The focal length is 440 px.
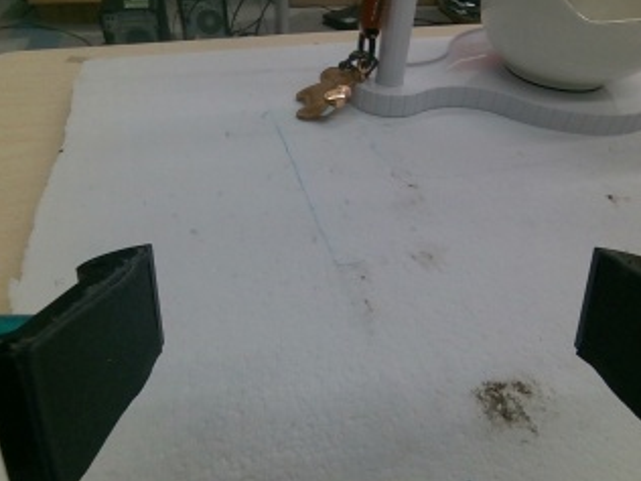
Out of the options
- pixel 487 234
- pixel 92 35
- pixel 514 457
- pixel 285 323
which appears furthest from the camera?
pixel 92 35

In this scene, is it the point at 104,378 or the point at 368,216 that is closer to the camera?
the point at 104,378

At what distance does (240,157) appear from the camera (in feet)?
0.864

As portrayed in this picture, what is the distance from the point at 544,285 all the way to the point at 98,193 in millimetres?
228

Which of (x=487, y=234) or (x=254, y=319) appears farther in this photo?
(x=487, y=234)

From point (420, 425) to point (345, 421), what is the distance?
26 millimetres

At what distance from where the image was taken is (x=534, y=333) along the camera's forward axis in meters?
0.181

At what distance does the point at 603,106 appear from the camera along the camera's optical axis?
0.983 feet

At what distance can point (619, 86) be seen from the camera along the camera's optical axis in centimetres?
32.5

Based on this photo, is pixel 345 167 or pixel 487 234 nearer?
pixel 487 234

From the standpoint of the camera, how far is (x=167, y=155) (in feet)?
0.859

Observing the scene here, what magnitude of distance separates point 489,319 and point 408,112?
170mm

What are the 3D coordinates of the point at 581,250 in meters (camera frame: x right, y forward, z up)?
(0.130, 0.217, -0.005)

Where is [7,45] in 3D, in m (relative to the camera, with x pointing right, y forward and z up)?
(-1.312, 1.840, 0.816)

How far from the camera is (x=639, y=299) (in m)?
0.070

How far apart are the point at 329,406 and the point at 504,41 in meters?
0.280

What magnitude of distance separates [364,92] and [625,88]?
0.199 metres

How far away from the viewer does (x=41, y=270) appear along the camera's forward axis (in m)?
0.196

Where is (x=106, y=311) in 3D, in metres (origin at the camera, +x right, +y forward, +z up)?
(-0.035, 0.072, -0.012)

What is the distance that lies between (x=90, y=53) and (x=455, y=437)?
1.420 feet

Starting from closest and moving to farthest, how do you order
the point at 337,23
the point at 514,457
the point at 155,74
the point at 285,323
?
the point at 514,457 < the point at 285,323 < the point at 155,74 < the point at 337,23

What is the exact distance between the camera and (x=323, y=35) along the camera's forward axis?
457mm

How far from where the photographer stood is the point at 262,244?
21.2cm
